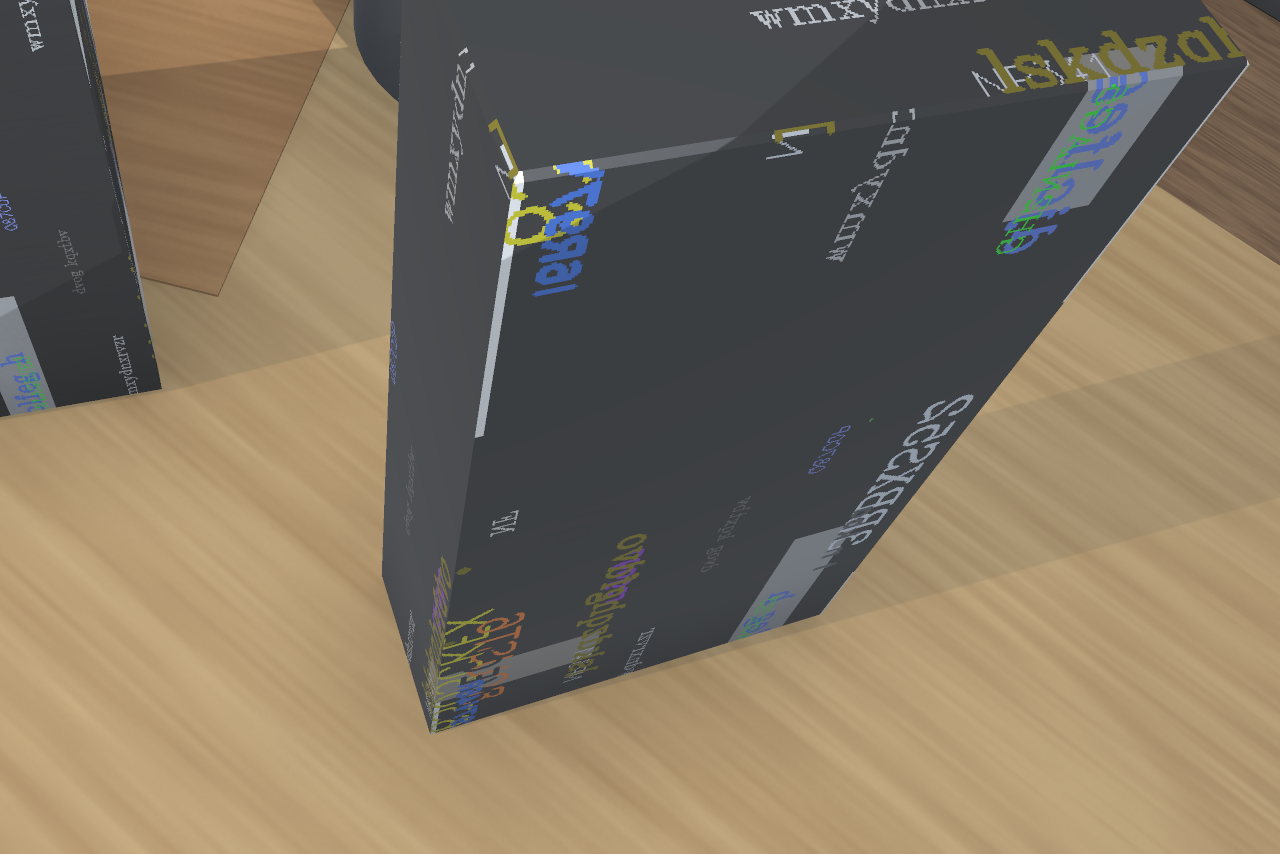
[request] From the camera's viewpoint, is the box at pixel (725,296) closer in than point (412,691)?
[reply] yes
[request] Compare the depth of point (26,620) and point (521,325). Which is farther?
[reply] point (26,620)
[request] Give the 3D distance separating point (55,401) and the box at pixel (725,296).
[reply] 8 inches
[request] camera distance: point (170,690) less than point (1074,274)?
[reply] no
